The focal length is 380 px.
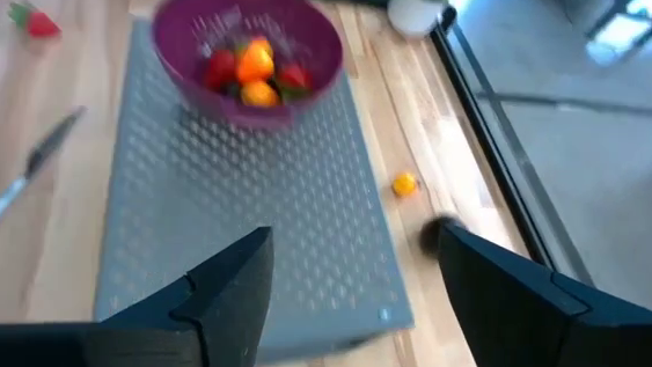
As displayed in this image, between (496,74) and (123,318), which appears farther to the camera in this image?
(496,74)

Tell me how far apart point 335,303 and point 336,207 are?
80mm

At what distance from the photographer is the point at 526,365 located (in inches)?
2.72

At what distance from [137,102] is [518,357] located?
1.107ft

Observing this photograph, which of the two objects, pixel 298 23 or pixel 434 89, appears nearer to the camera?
pixel 298 23

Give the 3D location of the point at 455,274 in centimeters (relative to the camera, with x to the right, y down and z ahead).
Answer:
(3.3, 2.3, 9.5)

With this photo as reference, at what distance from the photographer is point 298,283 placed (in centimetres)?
28.0

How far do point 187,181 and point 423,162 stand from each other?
0.369m

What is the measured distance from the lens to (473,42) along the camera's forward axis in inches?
94.42

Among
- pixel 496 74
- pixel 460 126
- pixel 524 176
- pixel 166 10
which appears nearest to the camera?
pixel 166 10

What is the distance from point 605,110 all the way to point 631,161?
0.395m

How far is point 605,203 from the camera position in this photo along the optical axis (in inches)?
76.41

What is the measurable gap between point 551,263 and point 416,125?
275mm

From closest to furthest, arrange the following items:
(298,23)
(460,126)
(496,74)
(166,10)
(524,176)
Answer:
(166,10) → (298,23) → (460,126) → (524,176) → (496,74)

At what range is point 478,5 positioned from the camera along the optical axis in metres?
2.674

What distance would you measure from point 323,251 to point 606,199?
2.225 m

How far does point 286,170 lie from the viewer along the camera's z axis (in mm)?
328

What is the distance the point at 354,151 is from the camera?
1.174 feet

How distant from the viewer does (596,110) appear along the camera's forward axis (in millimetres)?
2363

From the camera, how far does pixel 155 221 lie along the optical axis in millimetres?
276

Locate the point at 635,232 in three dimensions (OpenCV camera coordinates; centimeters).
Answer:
(157.2, 24.7, 188.7)

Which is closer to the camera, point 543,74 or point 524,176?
point 524,176

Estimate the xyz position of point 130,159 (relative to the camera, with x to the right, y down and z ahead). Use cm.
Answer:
(-15.3, -1.9, 29.6)
